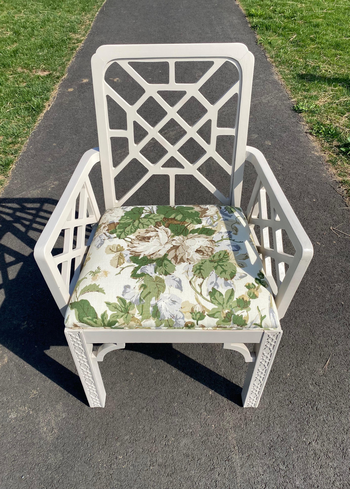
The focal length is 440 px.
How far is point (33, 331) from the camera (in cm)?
153.7
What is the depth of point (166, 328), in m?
1.105
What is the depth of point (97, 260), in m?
1.190
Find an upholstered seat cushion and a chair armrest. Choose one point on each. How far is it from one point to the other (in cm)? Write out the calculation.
Upholstered seat cushion: at (172, 271), depth ≈ 115.7 cm
Chair armrest: at (276, 227), depth ≈ 118.8 cm
Gap in the image plane ≈ 30.8 cm
Depth gap = 118.8 - 115.7 = 3.1 cm
Distance = √(gap in the image plane² + depth gap²) = √(30.8² + 3.1²) = 31.0 cm
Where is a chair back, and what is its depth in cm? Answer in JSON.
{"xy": [172, 113], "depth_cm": 135.4}
